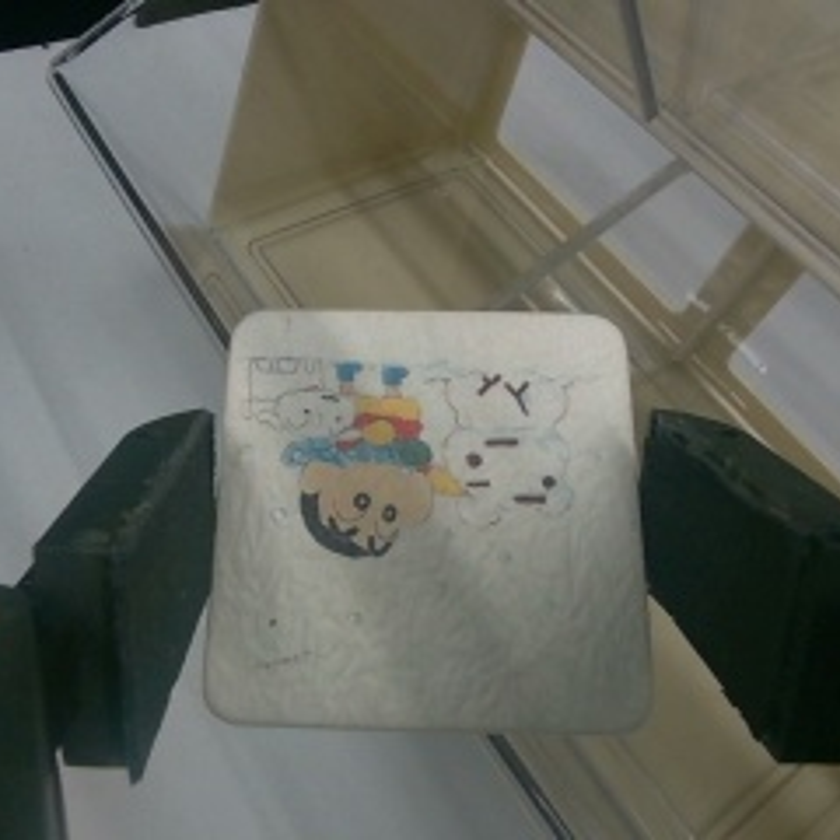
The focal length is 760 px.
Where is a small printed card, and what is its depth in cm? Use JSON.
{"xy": [428, 603], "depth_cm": 8.4}
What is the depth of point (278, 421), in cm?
9.1
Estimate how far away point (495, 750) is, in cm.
19.2
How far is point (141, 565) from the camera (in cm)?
6.8
